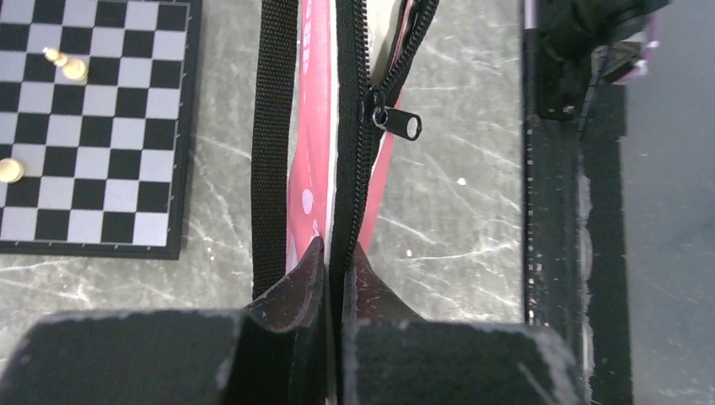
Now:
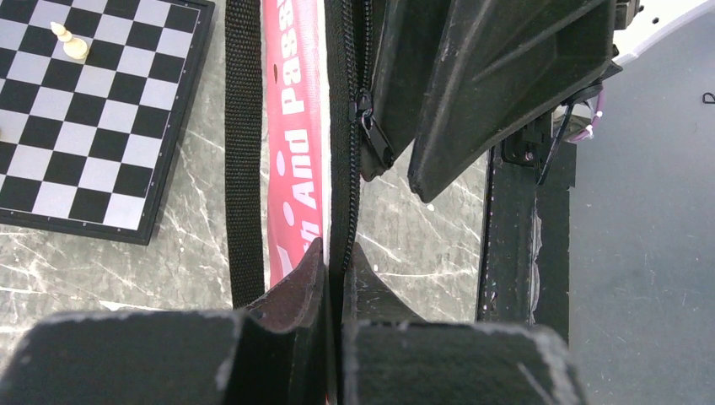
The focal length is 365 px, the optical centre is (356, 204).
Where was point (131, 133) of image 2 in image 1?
[143, 149]
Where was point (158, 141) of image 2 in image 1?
[171, 153]
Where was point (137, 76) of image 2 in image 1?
[138, 88]
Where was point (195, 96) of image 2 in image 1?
[199, 99]
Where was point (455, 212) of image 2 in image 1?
[489, 183]
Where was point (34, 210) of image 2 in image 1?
[69, 239]
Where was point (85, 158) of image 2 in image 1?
[105, 181]
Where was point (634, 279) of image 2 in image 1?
[705, 232]
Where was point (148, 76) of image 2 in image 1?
[149, 86]
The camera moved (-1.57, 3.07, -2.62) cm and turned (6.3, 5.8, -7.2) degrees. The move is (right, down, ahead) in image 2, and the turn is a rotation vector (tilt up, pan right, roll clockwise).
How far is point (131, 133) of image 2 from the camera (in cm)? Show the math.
Match in image 1: (143, 149)
Lens distortion: small
Without the rotation = (143, 149) rotated by (-6.3, -5.8, 7.2) degrees = (101, 157)
Parallax in x = 101 - 131 = -30 px
Pixels from centre = 101 - 356 = -255 px
Depth = (focal length × move right - pixels from centre × move ahead) / parallax = (365 × (-1.57) - (-255) × (-2.62)) / (-30) = (-573.05 - 668.1) / (-30) = -1241.15 / (-30) = 41.4 cm
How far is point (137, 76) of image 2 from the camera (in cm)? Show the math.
Match in image 1: (138, 88)
Lens distortion: small
Without the rotation = (138, 88) rotated by (-6.3, -5.8, 7.2) degrees = (108, 95)
Parallax in x = 108 - 137 = -29 px
Pixels from centre = 108 - 356 = -248 px
Depth = (focal length × move right - pixels from centre × move ahead) / parallax = (365 × (-1.57) - (-248) × (-2.62)) / (-29) = (-573.05 - 649.76) / (-29) = -1222.81 / (-29) = 42.2 cm
